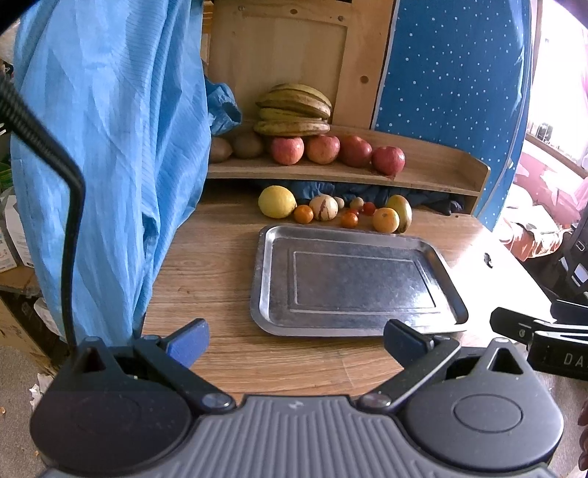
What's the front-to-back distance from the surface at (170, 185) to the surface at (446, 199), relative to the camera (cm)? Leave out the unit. 20.3
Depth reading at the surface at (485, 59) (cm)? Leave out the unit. 40.2
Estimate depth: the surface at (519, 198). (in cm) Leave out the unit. 135.8
